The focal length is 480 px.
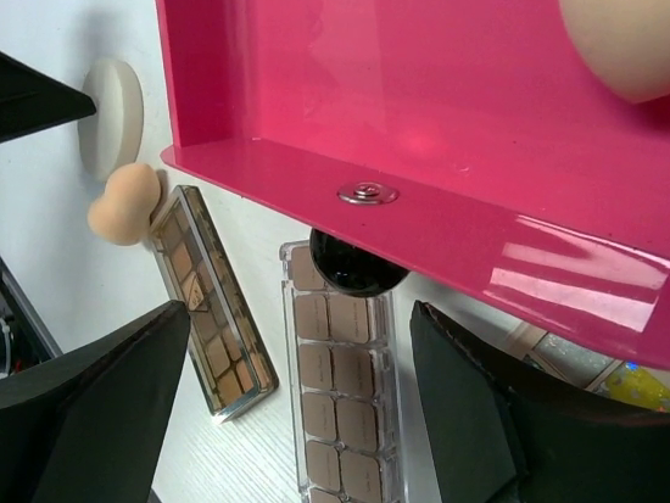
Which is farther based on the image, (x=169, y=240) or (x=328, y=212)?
(x=169, y=240)

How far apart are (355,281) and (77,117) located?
0.296 m

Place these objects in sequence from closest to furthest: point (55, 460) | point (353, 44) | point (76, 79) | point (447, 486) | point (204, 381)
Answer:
1. point (55, 460)
2. point (447, 486)
3. point (353, 44)
4. point (204, 381)
5. point (76, 79)

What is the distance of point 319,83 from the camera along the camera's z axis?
15.2 centimetres

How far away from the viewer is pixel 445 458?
0.111 m

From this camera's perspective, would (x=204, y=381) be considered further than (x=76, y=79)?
No

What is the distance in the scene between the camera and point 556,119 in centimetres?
10.6

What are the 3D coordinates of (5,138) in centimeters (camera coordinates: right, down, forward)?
(-21.2, -7.3, 29.8)

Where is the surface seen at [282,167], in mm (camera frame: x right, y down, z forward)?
(-17, -27, 152)

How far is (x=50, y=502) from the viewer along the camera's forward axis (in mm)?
72

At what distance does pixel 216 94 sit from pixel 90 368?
0.117 meters

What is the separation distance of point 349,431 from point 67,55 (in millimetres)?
413

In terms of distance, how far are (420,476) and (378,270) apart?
0.314 feet

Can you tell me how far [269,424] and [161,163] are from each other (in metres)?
0.178

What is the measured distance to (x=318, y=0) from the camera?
143mm

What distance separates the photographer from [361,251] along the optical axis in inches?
5.02

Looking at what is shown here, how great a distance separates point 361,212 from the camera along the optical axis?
120 mm

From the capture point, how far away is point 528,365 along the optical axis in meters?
0.096

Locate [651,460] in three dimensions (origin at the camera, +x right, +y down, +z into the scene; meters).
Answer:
(0.032, 0.021, 0.048)

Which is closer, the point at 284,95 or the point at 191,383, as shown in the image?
the point at 284,95

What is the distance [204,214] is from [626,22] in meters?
0.231

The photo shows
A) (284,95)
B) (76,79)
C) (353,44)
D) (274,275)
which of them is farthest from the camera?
(76,79)

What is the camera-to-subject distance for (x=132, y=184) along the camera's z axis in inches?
11.46
